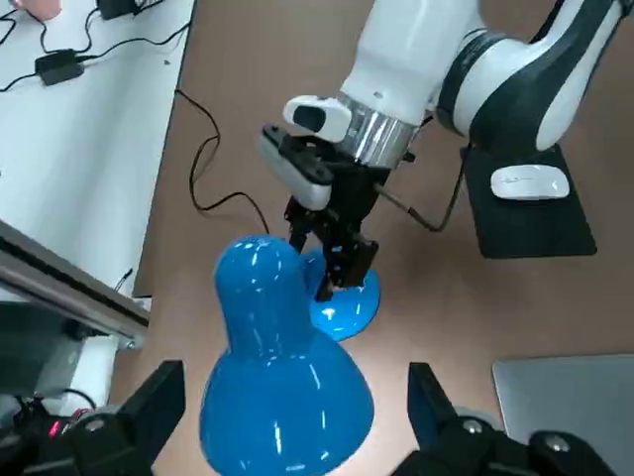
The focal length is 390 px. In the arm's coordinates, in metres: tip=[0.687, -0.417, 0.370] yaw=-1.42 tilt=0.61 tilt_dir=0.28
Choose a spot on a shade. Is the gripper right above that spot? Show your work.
Shade: pixel (288, 398)
Spot straight below the gripper: (317, 389)
Gap right in the picture: about -0.016 m
Gap up in the picture: about -0.005 m
Picture right, in the arm's axes = (cos(yaw), sin(yaw)) = (cos(-1.42), sin(-1.42)) = (0.150, -0.989)
Picture up, in the arm's axes = (-sin(yaw), cos(yaw)) = (0.989, 0.150)
Move = gap right * picture right + gap up * picture up = -0.016 * (0.150, -0.989) + (-0.005) * (0.989, 0.150) = (-0.007, 0.015) m
Target = tip + move = (0.687, -0.417) + (-0.007, 0.015) = (0.680, -0.402) m
Distance to move = sqrt((-0.007)^2 + 0.015^2) = 0.017 m
Lined up (within 0.02 m)? 0.017 < 0.02, so yes
